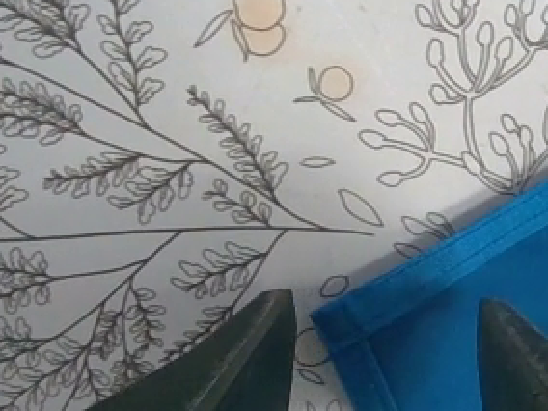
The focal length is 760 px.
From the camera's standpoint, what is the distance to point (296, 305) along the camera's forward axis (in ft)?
0.52

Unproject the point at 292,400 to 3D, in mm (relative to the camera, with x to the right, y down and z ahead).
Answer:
(4, 42, 162)

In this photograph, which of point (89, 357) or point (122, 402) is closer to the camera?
point (122, 402)

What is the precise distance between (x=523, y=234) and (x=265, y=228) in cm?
5.5

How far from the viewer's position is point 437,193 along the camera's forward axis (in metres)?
0.16

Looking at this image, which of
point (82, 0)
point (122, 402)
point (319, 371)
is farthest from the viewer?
point (319, 371)

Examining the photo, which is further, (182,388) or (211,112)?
(211,112)

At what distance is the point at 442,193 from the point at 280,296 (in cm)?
4.2

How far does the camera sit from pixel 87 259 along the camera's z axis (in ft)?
0.49

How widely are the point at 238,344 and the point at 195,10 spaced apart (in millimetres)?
64

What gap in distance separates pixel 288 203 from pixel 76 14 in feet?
0.17

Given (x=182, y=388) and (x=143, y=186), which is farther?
(x=143, y=186)

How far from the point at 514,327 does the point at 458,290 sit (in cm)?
4.2

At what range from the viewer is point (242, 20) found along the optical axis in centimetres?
14.5

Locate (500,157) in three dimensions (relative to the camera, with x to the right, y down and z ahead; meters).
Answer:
(0.048, -0.010, 0.157)

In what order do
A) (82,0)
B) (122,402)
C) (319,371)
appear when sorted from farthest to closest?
(319,371) → (82,0) → (122,402)

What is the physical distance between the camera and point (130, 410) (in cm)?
9.1

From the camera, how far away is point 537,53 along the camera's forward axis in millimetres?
153

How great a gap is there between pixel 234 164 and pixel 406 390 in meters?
0.06

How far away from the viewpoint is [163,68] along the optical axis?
14.5 centimetres

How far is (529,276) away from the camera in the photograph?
161 millimetres

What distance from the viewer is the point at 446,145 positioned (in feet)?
0.51

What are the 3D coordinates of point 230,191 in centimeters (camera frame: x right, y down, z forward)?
(-0.8, -0.3, 15.1)
